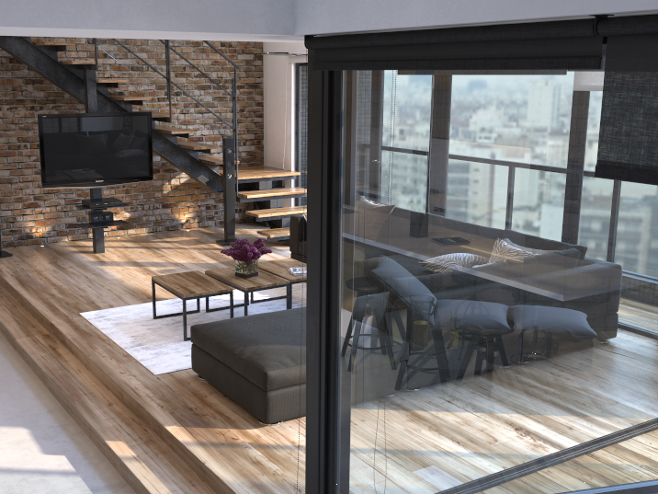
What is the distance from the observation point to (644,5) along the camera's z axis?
175 centimetres

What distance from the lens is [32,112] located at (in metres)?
8.92

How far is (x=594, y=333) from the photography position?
2.15m

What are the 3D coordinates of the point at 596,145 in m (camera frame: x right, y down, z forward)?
(0.67, -0.25, 2.08)

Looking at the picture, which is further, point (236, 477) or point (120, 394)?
point (120, 394)

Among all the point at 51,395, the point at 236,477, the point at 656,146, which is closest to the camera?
the point at 656,146

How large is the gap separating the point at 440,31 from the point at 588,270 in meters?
0.77

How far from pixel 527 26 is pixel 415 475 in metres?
1.57

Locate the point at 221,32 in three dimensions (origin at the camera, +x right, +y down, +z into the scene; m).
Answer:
(-0.36, -0.72, 2.73)

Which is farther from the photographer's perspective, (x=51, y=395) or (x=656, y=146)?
(x=51, y=395)

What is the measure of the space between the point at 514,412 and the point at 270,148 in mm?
8363

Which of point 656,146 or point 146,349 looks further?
point 146,349

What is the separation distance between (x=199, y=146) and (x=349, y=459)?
21.2 feet

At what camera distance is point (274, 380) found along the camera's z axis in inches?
174

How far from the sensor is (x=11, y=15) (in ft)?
7.69

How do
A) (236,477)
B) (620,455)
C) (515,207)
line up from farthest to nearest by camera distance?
(236,477) → (515,207) → (620,455)

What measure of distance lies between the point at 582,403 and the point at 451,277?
0.57 metres

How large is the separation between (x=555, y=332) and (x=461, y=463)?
2.06ft

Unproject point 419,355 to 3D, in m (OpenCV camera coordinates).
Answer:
(0.30, 0.37, 2.76)

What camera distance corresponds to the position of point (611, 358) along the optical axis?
211 cm

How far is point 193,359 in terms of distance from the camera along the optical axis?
520cm

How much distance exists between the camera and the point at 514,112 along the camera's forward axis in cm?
230

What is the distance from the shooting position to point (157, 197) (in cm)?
992
